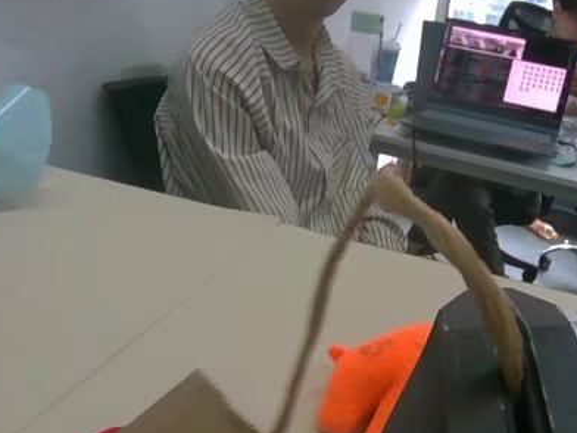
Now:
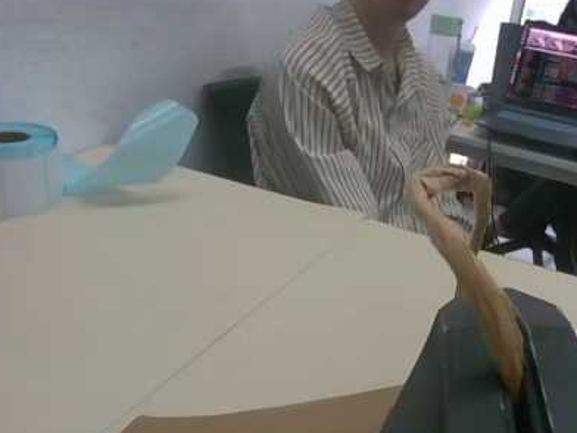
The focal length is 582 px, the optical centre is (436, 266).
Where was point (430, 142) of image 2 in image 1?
[353, 142]
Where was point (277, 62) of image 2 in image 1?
[184, 59]
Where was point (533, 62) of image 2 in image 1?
[456, 60]
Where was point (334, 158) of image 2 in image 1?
[250, 160]
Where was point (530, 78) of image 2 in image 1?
[454, 77]
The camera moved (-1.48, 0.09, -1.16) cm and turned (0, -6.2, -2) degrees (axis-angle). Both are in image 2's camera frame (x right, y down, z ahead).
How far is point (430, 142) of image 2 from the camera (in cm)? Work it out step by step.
Match in image 1: (353, 142)
Lens distortion: small
Without the rotation = (353, 142) rotated by (0, 6.2, 2) degrees = (421, 141)
Parallax in x = 421 − 430 = -9 px, too small to triangulate
Estimated depth ≈ 101.5 cm
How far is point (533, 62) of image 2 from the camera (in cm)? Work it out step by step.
Match in image 1: (456, 60)
Lens distortion: small
Without the rotation = (456, 60) rotated by (0, 6.2, 2) degrees = (527, 60)
Parallax in x = 527 − 533 = -6 px, too small to triangulate
Estimated depth ≈ 124.9 cm
